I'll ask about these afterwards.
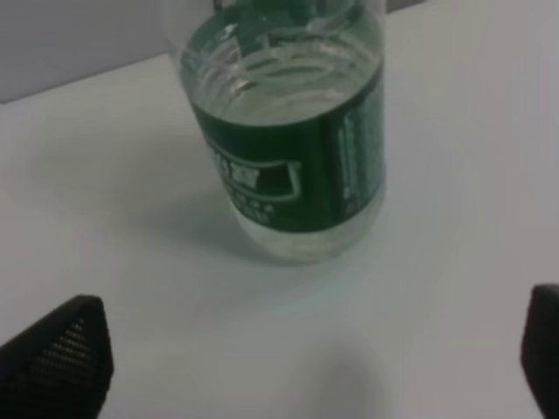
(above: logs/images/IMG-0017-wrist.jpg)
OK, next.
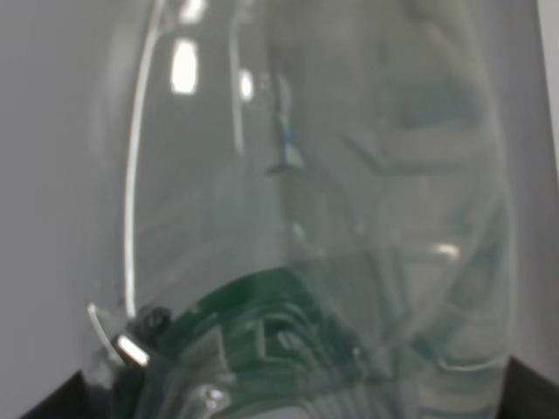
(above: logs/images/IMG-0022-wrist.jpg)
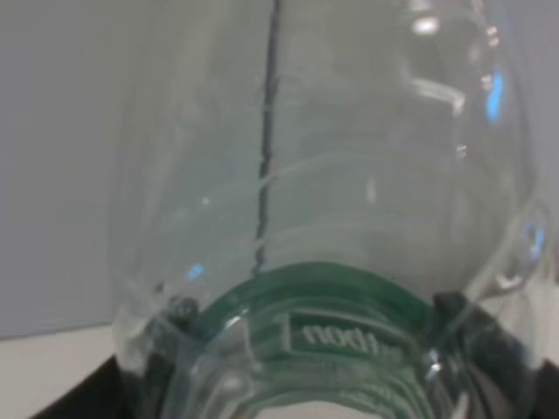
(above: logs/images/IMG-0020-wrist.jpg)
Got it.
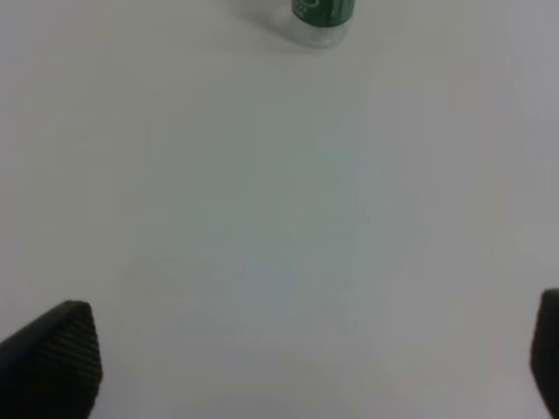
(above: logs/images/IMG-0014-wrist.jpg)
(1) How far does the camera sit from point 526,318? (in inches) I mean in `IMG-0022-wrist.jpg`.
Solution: 12.6 inches.
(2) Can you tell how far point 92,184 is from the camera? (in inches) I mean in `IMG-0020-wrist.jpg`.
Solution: 10.2 inches.
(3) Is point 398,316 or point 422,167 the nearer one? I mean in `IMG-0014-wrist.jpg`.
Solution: Point 398,316.
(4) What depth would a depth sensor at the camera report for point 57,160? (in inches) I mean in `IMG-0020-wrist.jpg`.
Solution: 9.8 inches.
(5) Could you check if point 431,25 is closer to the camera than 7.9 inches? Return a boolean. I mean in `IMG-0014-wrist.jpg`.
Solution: False
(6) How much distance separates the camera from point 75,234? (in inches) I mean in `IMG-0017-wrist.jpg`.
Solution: 8.1 inches.
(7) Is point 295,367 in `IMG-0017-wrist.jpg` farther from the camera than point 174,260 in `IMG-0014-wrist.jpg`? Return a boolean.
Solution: False
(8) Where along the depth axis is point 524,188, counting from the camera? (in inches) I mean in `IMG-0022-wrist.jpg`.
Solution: 11.9 inches.
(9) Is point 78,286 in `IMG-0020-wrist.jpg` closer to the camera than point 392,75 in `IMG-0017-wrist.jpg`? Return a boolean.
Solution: False
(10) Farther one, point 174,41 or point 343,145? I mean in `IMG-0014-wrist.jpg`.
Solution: Point 174,41.
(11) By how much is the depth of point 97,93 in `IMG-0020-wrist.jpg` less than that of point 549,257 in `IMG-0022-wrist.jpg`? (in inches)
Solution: 2.0 inches.
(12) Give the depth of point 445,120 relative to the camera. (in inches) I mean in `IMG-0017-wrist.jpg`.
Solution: 8.1 inches.
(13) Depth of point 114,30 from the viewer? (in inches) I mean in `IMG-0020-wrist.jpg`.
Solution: 8.7 inches.
